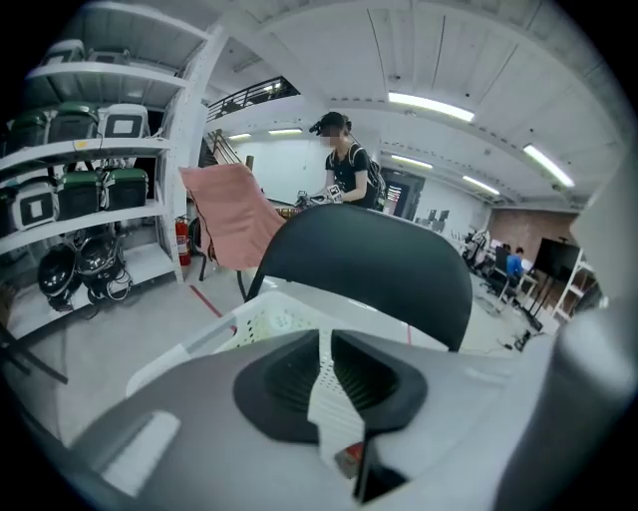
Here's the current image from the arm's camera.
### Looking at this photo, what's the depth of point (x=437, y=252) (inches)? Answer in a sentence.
I'd estimate 9.5 inches.

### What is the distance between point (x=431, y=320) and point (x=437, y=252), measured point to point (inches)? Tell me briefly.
roughly 5.0 inches

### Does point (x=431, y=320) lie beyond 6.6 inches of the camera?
yes

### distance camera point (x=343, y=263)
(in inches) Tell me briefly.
11.1 inches from the camera.

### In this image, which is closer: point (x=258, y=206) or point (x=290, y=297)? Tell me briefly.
Closer: point (x=290, y=297)

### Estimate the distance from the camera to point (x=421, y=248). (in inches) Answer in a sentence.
The depth is 9.9 inches.

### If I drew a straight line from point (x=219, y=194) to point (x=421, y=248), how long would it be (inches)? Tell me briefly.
Approximately 31.0 inches.

